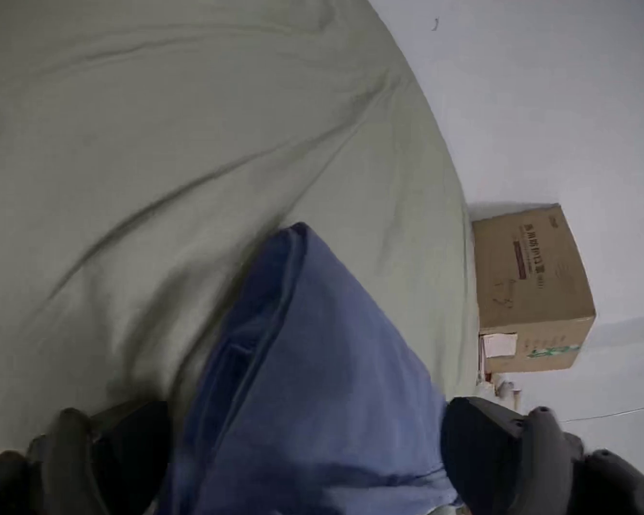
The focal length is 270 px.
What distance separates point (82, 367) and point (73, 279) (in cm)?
2.7

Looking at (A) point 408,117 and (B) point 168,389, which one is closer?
(B) point 168,389

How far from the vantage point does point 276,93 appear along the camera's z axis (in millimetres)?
153

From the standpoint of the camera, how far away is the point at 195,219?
0.098 m

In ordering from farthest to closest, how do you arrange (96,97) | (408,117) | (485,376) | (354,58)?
1. (485,376)
2. (408,117)
3. (354,58)
4. (96,97)

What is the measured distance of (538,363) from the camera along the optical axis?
97.2 centimetres

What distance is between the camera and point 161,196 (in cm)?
8.8

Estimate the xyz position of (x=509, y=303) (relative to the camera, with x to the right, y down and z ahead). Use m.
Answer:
(0.734, 0.163, 0.905)

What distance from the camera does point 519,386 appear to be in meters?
2.132

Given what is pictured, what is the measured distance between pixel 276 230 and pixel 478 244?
1279mm

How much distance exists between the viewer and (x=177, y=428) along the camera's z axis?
77 millimetres

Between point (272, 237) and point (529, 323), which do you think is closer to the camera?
point (272, 237)

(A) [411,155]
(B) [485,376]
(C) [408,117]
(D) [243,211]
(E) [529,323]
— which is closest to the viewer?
(D) [243,211]

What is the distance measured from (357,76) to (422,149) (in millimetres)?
253

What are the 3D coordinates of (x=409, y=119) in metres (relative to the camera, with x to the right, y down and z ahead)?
(0.165, -0.260, 0.462)

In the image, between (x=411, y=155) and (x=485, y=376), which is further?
(x=485, y=376)

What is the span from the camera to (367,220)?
218 millimetres

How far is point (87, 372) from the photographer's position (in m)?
0.058

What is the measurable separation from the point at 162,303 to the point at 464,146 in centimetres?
120.6

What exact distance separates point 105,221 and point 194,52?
0.334 ft

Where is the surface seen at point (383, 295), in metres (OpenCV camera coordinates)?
(0.051, 0.031, 0.222)

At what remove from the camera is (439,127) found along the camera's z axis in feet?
3.081

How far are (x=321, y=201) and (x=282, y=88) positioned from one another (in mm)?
81
